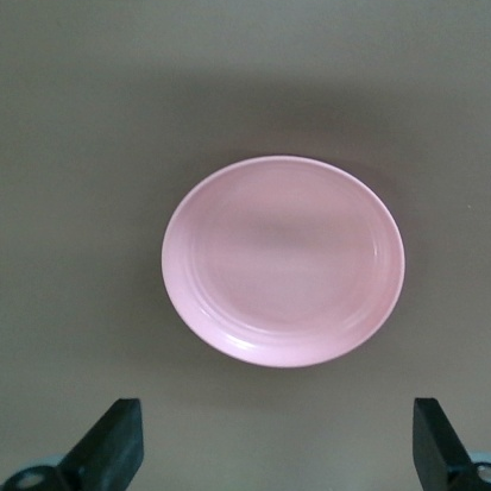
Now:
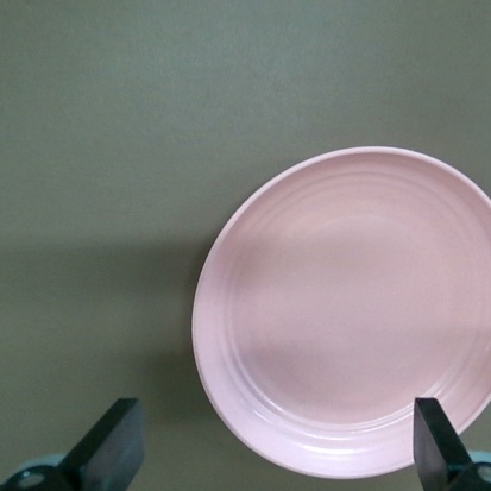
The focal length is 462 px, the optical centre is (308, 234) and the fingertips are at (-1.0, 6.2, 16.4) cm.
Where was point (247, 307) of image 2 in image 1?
[204, 245]
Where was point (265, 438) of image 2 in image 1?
[211, 331]
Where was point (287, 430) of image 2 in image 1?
[228, 328]
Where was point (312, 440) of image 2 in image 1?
[245, 337]
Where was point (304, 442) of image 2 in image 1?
[240, 338]
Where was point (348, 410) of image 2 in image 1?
[273, 322]
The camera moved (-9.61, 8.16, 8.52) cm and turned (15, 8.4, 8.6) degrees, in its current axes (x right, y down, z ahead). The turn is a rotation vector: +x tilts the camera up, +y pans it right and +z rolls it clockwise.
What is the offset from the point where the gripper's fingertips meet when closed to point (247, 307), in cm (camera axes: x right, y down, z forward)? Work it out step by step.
Match in image 1: (204, 245)
Lens distortion: small
Corrected for the turn = (204, 245) rotated by (-15, -8.4, -8.6) degrees = (136, 396)
Disparity in x = 136 - 247 = -111 px
Pixels from centre = 136 - 308 = -172 px
Depth = (focal length * move right - pixels from centre * move ahead) / disparity = (462 * (-9.61) - (-172) * 8.52) / (-111) = (-4439.82 - (-1465.44)) / (-111) = -2974.38 / (-111) = 26.8 cm
Right of the camera = (x - centre x) * depth / focal length = (247 - 308) * 26.8 / 462 = -3.5 cm
Down from the camera = (y - centre y) * depth / focal length = (307 - 234) * 26.8 / 462 = 4.2 cm
Offset = (right, down, depth) - fingertips = (-3.5, 4.2, 26.8) - (-1.0, 6.2, 16.4) = (-2.5, -2.0, 10.4) cm
If I closed now, would that point be between the fingertips? no
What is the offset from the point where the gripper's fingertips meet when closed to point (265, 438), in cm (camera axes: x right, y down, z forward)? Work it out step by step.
Match in image 1: (211, 331)
Lens distortion: small
Corrected for the turn = (211, 331) rotated by (-15, -8.4, -8.6) degrees = (151, 497)
Disparity in x = 151 - 265 = -114 px
Pixels from centre = 151 - 308 = -157 px
Depth = (focal length * move right - pixels from centre * move ahead) / disparity = (462 * (-9.61) - (-157) * 8.52) / (-114) = (-4439.82 - (-1337.64)) / (-114) = -3102.18 / (-114) = 27.2 cm
Right of the camera = (x - centre x) * depth / focal length = (265 - 308) * 27.2 / 462 = -2.5 cm
Down from the camera = (y - centre y) * depth / focal length = (438 - 234) * 27.2 / 462 = 12.0 cm
Offset = (right, down, depth) - fingertips = (-2.5, 12.0, 27.2) - (-1.0, 6.2, 16.4) = (-1.5, 5.8, 10.8) cm
If I closed now, would that point be between the fingertips? no
